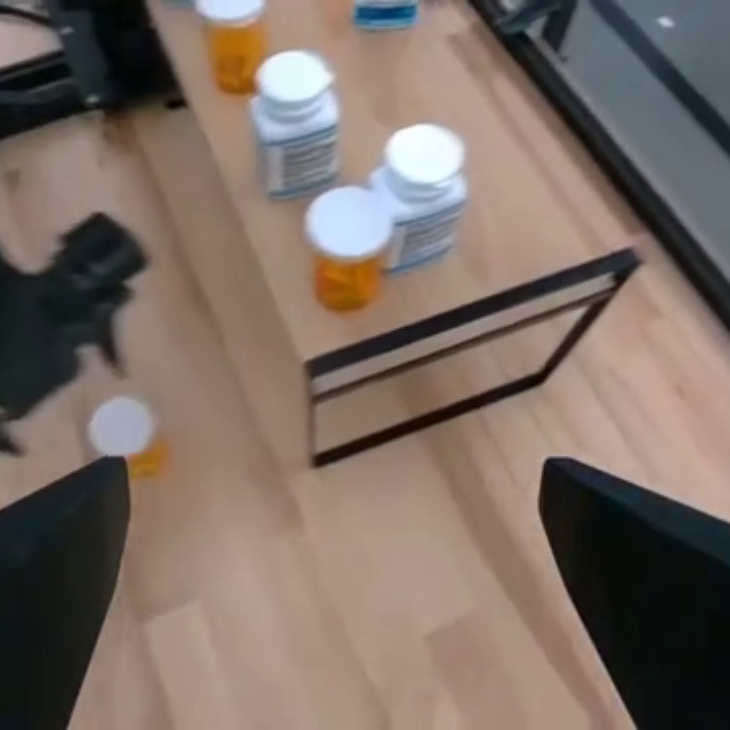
Prompt: Sweeping right in the camera image, does the gripper travel away from or toward the round white cap near [120, 426]?
Response: away from

Prompt: Suppose the white bottle near [293, 104] stays put and the round white cap near [120, 426] is blown away from it. Would the round white cap near [120, 426] drift to the right in the photo?
Response: no

